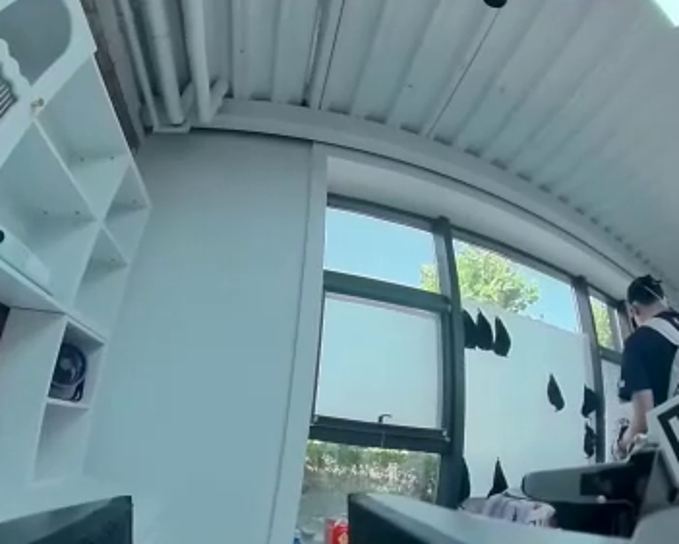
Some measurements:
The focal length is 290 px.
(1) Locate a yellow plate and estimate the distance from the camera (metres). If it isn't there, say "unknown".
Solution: unknown
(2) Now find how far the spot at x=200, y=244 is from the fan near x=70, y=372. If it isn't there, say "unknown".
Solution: Approximately 0.86 meters
